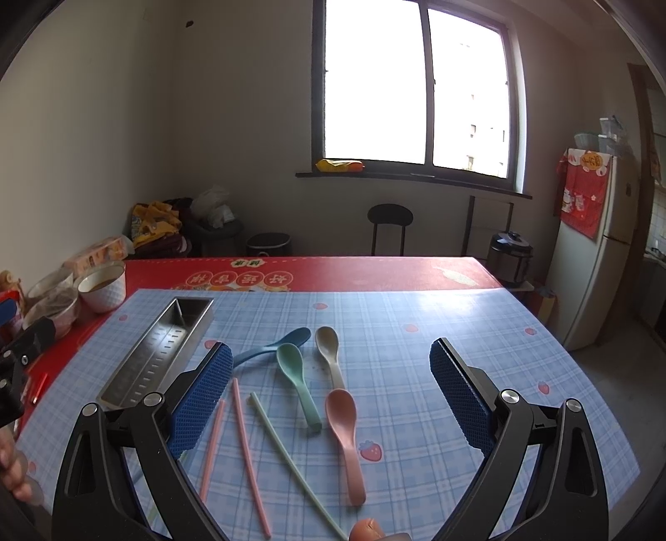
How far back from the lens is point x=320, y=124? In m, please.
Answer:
1.265m.
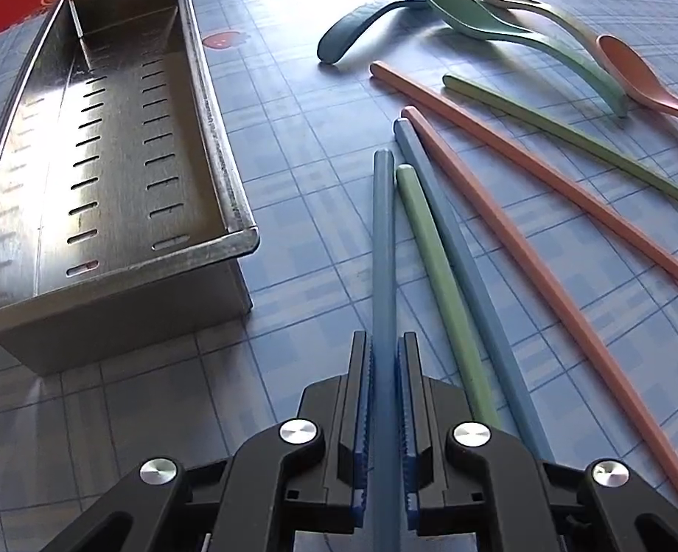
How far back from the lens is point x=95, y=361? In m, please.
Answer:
0.132m.
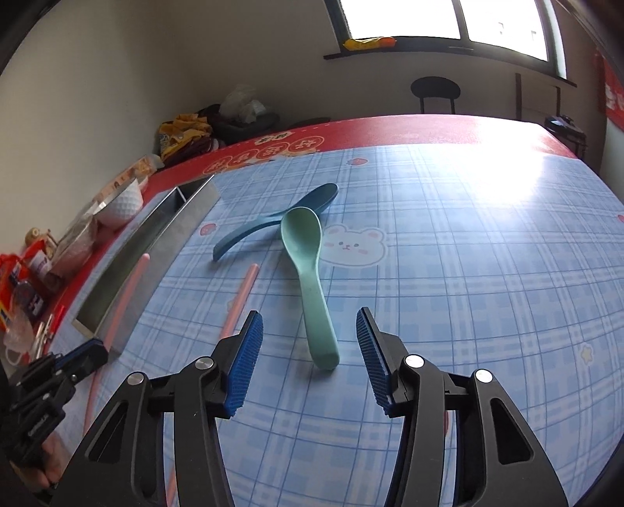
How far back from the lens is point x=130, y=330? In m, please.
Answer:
0.196m.
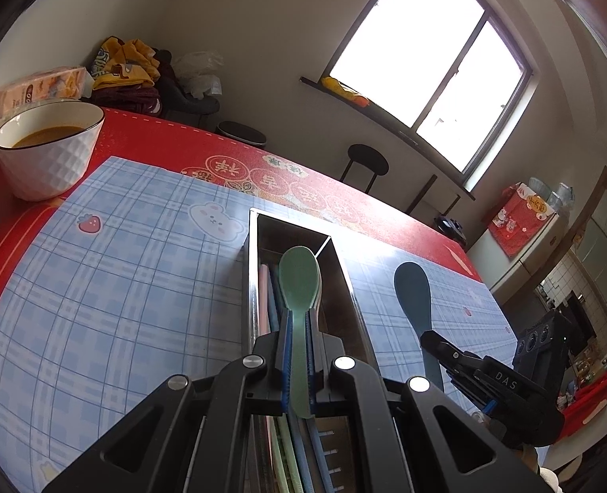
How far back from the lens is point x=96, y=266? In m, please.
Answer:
0.140m.
